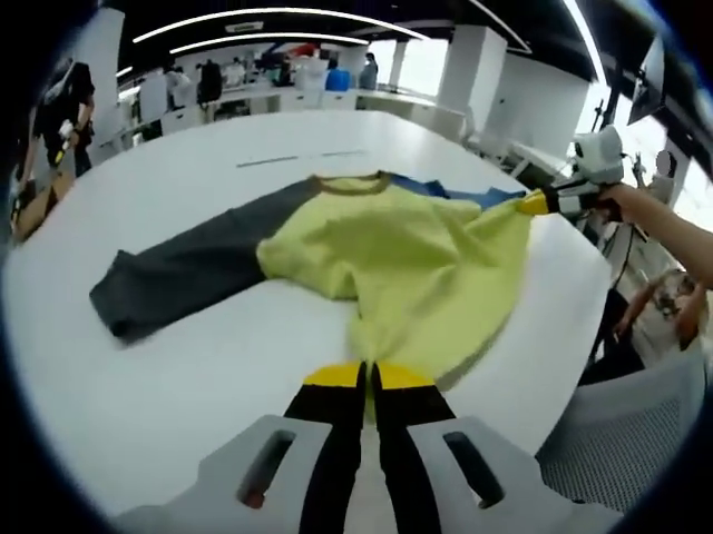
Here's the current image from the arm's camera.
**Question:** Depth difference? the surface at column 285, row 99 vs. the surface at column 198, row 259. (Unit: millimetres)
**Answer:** Approx. 1499 millimeters

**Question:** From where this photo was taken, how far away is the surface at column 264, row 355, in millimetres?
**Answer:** Approx. 161 millimeters

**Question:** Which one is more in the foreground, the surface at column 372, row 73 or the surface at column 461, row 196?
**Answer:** The surface at column 461, row 196

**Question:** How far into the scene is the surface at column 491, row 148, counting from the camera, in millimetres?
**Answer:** Approx. 3226 millimeters

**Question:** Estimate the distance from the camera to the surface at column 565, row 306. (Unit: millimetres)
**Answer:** Approx. 241 millimeters

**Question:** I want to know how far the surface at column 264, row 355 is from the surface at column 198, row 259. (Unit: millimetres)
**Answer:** Approx. 133 millimeters

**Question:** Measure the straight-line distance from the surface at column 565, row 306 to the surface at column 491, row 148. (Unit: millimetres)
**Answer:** Approx. 4035 millimeters

